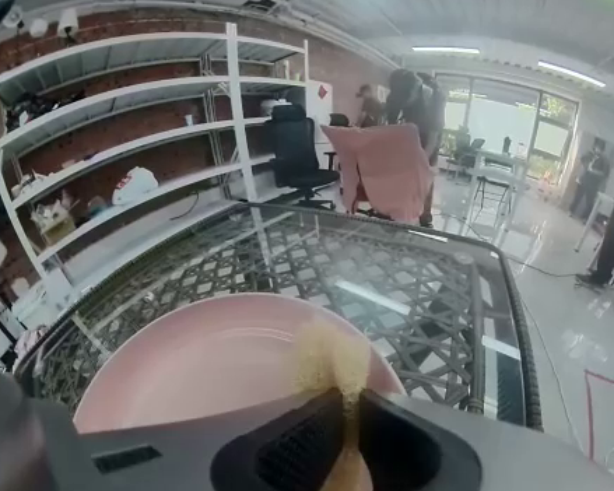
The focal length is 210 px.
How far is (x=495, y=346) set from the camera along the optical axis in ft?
0.444

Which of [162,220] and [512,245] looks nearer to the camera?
[512,245]

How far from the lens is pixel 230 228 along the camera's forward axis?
0.468 m

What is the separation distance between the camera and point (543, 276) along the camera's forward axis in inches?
41.91

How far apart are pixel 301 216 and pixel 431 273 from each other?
1.003ft

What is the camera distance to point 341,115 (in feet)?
8.745

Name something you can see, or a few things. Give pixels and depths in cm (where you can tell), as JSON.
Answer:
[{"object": "plate", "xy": [197, 360]}, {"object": "mesh tabletop", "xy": [374, 266]}, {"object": "pink chair", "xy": [388, 162], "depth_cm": 111.5}, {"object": "yellow-brown sponge", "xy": [327, 371]}]

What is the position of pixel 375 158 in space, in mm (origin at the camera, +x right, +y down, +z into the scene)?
(363, -497, 1129)

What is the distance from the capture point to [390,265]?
27.9cm

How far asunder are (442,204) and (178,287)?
3.273 metres

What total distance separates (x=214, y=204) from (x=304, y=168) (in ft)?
3.715

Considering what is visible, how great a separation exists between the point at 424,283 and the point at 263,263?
0.236 meters

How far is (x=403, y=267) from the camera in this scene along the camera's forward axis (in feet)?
0.883

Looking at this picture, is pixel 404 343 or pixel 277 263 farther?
pixel 277 263

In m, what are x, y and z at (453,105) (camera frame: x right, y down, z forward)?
(3.297, -3.622, 4.045)

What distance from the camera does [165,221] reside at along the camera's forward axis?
7.401 ft

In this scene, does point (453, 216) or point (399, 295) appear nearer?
point (399, 295)

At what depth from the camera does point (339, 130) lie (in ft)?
3.738
